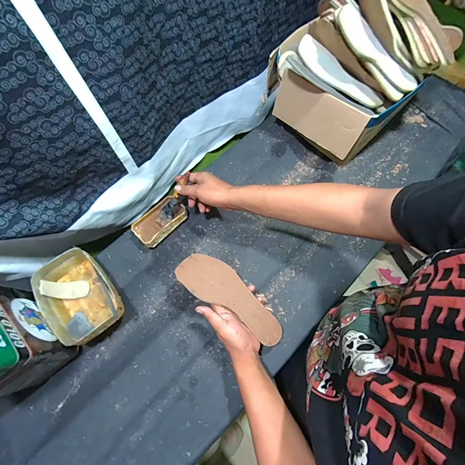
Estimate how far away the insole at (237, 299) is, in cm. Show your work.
Edge pixels: (181, 261), (282, 333)
Real span ≈ 24.6 cm
Span in the image = sqrt((282 - 181)^2 + (333 - 261)^2) = 124 px
Focal length ≈ 260 px
Depth = focal length * real span / span in the image = 260 * 24.6 / 124 = 51.6 cm
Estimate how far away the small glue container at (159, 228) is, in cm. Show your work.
Edge pixels: (140, 241), (182, 204)
Real span ≈ 13.4 cm
Span in the image = sqrt((182 - 140)^2 + (241 - 204)^2) = 56 px
Depth = focal length * real span / span in the image = 260 * 13.4 / 56 = 62.2 cm
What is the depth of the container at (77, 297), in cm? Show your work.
Edge pixels: (50, 260), (99, 335)
Real span ≈ 18.6 cm
Span in the image = sqrt((99 - 50)^2 + (335 - 260)^2) = 90 px
Depth = focal length * real span / span in the image = 260 * 18.6 / 90 = 53.7 cm
